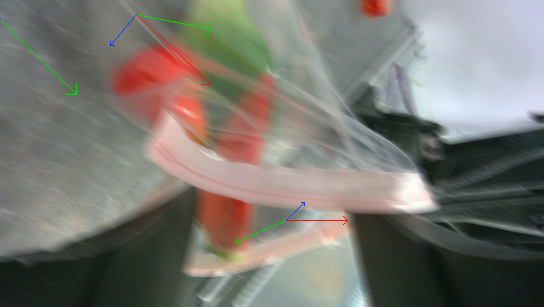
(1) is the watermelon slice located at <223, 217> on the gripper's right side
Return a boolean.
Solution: false
